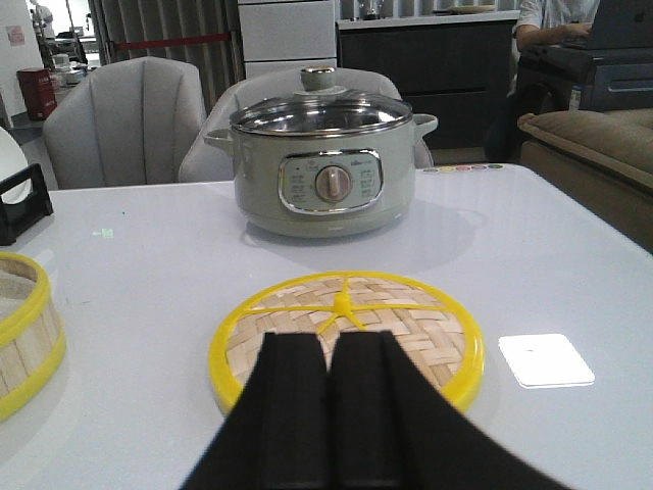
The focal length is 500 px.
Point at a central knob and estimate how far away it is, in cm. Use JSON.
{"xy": [332, 181], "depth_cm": 56.3}
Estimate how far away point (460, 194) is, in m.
0.768
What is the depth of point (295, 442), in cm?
8.1
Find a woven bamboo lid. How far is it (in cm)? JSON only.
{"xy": [330, 303], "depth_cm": 42.7}
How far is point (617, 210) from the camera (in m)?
1.236
